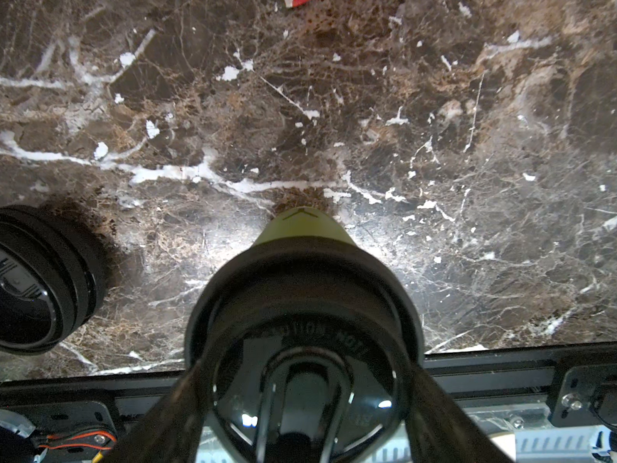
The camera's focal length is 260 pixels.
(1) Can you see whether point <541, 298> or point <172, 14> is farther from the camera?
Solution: Point <541, 298>.
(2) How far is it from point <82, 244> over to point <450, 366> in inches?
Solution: 12.2 inches.
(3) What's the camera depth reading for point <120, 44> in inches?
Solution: 6.1 inches.
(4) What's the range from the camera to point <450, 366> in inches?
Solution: 9.5 inches.
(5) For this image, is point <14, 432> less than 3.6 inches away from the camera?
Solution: No.
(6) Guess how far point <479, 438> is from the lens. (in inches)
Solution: 2.5 inches.
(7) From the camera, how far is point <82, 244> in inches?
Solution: 6.7 inches.
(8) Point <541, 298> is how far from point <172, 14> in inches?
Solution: 13.1 inches.
